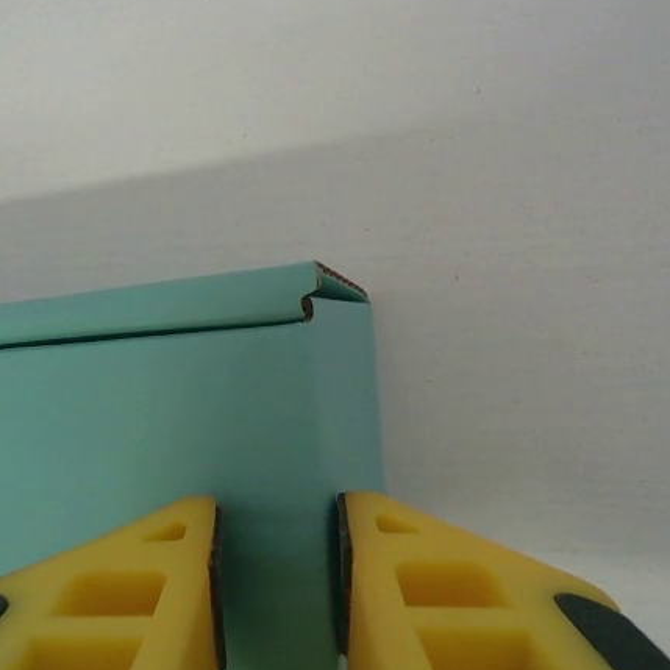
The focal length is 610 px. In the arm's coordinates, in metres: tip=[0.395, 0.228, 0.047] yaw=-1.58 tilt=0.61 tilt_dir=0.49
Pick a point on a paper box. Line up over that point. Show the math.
Paper box: at (85, 442)
Going straight down, the gripper lands at: (283, 532)
Offset right in the picture ~ -0.030 m
Offset up in the picture ~ 0.013 m
Picture right, in the arm's axes = (cos(yaw), sin(yaw)) = (cos(-1.58), sin(-1.58)) = (-0.009, -1.000)
Picture up, in the arm's axes = (-sin(yaw), cos(yaw)) = (1.000, -0.009)
Move = offset right * picture right + offset up * picture up = -0.030 * (-0.009, -1.000) + 0.013 * (1.000, -0.009) = (0.013, 0.030) m
Target = tip + move = (0.395, 0.228) + (0.013, 0.030) = (0.408, 0.258) m
Distance to move = sqrt(0.013**2 + 0.030**2) = 0.033 m
Already lined up (within 0.02 m)? 0.033 >= 0.02, so no
